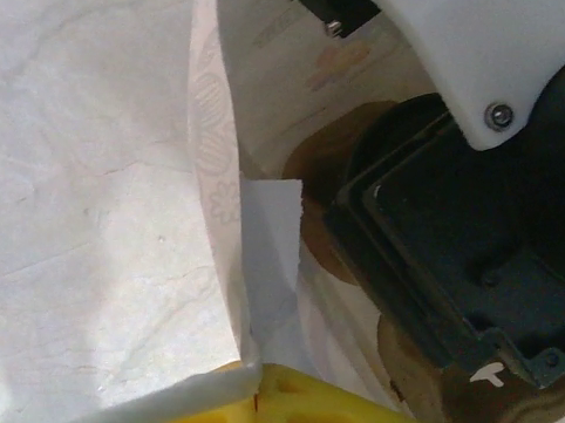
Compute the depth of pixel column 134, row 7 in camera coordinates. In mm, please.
about 336 millimeters
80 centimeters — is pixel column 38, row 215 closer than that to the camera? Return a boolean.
true
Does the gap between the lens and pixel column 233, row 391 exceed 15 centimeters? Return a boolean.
false
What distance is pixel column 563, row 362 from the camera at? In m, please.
about 0.109 meters
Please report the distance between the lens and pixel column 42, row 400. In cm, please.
about 33.6 centimeters
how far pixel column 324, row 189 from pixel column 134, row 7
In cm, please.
about 19.6 centimeters
